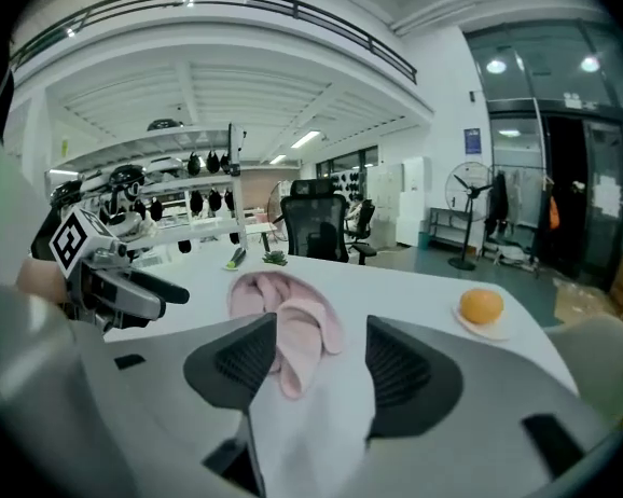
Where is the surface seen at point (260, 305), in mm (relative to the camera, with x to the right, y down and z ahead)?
(-73, 81, 221)

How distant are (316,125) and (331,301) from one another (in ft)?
12.74

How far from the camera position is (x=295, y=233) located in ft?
4.11

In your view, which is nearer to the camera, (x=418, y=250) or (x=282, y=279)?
(x=282, y=279)

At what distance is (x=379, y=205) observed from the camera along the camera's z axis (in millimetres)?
3204

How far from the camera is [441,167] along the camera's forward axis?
2186 mm

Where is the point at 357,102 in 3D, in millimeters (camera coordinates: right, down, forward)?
(766, -2484, 2102)

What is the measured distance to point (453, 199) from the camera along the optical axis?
2103 millimetres

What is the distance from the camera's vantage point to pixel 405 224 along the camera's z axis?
2736mm

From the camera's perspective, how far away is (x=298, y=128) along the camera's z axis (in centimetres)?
287.6

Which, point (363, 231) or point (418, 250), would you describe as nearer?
point (418, 250)

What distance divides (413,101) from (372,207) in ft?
6.82

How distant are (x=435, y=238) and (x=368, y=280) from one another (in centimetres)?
295.3

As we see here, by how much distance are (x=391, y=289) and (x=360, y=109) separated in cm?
336.9

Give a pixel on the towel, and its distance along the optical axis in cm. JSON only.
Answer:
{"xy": [290, 317], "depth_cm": 22.4}

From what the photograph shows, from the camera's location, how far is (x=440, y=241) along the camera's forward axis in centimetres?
253.0

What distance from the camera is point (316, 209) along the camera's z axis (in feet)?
4.06

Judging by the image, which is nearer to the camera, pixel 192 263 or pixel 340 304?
pixel 340 304
